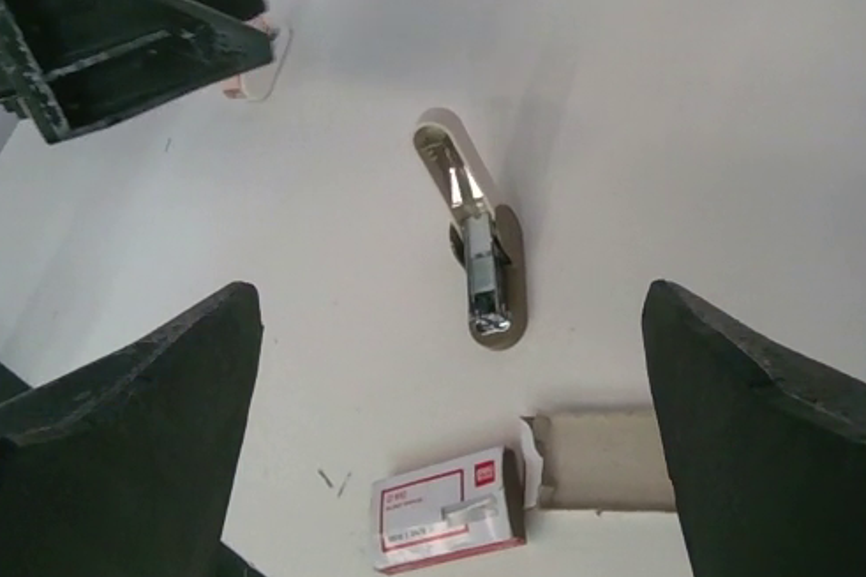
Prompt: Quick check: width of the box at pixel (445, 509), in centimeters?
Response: 3.8

